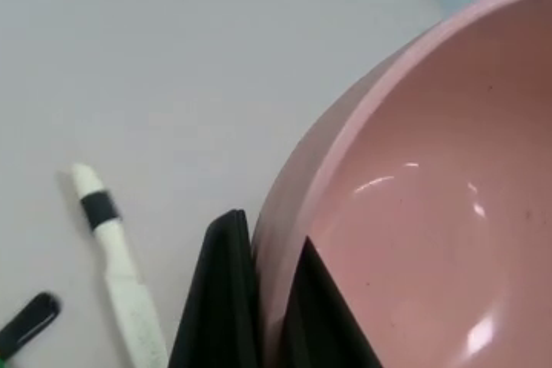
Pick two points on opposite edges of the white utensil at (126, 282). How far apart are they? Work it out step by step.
Physical size ~ 2.6 cm
Edge pixels: (106, 289), (141, 278)
Apparent size = sqrt((141 - 106)**2 + (289 - 278)**2) = 37 px
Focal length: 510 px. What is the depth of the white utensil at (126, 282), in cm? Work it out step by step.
Distance from the camera = focal length * physical size / apparent size = 510 * 2.6 / 37 = 35.8 cm
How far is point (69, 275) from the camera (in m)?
0.35
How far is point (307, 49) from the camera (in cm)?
58.2
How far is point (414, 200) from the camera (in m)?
0.16
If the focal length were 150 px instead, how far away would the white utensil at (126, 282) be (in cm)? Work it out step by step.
Distance from the camera = focal length * physical size / apparent size = 150 * 2.6 / 37 = 10.5 cm
